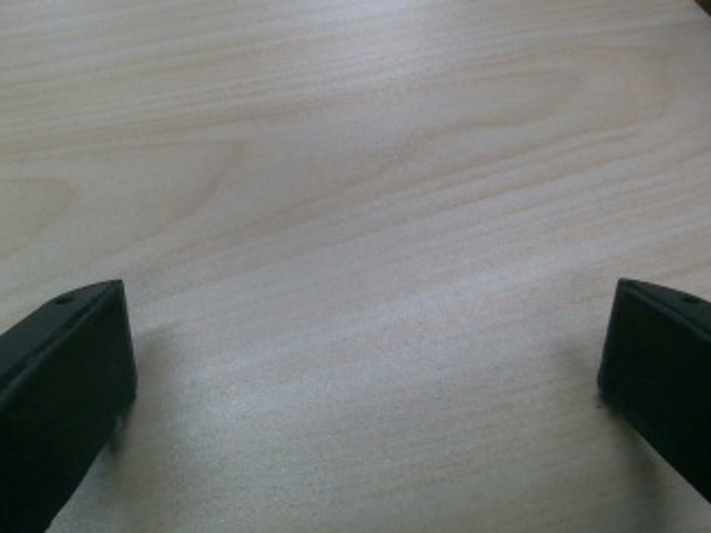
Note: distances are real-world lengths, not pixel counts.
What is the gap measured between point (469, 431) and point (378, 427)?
18 mm

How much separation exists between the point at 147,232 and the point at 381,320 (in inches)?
2.34

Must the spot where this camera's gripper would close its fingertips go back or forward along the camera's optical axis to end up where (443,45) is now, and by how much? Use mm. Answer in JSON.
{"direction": "forward", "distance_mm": 33}

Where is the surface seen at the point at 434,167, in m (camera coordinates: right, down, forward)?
(0.020, -0.026, 0.127)

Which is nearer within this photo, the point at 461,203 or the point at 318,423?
the point at 318,423

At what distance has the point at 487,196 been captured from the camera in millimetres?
124

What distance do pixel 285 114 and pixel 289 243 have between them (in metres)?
0.040

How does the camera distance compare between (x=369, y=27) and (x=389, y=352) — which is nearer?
(x=389, y=352)

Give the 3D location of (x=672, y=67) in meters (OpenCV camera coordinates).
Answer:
(0.093, -0.059, 0.149)

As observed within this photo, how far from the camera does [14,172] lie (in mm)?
118

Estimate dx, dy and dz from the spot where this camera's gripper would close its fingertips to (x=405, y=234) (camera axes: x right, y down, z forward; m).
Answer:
(0.011, -0.015, 0.004)

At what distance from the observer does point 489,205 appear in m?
0.123

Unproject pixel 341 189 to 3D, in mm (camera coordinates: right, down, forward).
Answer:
(-4, -19, 122)

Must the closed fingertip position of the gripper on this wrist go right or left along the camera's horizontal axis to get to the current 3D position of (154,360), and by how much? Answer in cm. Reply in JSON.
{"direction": "left", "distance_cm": 4.4}

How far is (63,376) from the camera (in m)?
0.063

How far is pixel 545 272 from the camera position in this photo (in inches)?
4.55

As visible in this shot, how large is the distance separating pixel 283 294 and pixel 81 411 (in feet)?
0.164

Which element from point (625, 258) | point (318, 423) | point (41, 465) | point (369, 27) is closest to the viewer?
point (41, 465)

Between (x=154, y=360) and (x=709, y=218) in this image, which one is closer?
(x=154, y=360)

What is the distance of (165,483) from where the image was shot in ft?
0.294

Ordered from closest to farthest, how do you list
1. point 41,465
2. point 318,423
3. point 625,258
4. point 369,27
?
point 41,465
point 318,423
point 625,258
point 369,27

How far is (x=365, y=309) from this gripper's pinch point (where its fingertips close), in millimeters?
6

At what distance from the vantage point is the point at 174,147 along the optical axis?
12.4 centimetres

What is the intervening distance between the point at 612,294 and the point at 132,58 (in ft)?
0.471

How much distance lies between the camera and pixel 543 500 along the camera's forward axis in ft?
0.308

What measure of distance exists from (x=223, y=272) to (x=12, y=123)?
0.252 ft

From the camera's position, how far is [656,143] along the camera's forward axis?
0.135 metres
